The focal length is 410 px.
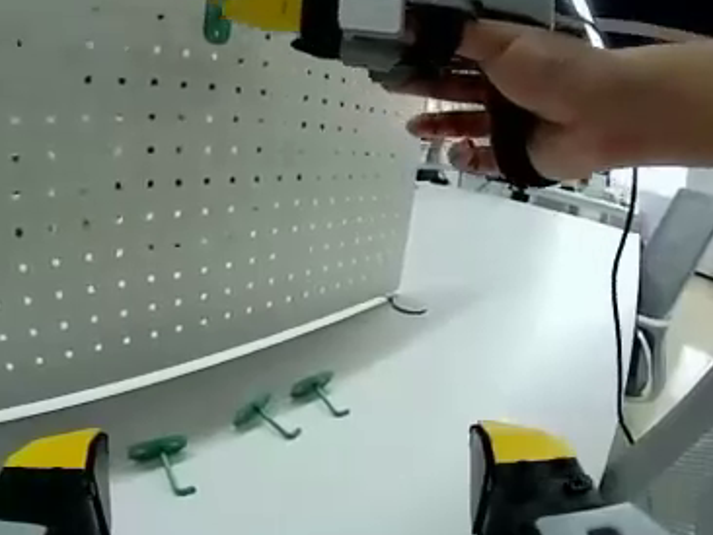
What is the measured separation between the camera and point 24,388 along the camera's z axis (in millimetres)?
234

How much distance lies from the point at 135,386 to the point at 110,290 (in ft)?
0.317

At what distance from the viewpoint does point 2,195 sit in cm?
19.2

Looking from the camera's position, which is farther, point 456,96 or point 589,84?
point 456,96

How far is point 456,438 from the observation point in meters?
0.326

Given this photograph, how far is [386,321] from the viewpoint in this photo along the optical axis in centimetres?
52.8

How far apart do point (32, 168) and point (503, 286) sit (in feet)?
2.319

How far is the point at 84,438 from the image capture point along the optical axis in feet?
0.281

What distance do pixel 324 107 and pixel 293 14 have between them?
21.5cm

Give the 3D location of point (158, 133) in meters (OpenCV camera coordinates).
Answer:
(-0.145, -0.100, 0.269)

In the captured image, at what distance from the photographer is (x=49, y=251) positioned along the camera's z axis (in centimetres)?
23.0

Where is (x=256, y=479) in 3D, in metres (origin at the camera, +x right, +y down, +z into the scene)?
(-0.064, 0.149, 0.254)

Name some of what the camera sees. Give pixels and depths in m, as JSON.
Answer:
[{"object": "white pegboard", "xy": [47, 156], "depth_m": 0.209}]

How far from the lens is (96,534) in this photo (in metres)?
0.061

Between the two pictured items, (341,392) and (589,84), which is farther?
(341,392)

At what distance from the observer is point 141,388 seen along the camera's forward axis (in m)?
0.318

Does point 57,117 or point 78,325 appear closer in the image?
point 57,117

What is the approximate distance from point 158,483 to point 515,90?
0.319 m
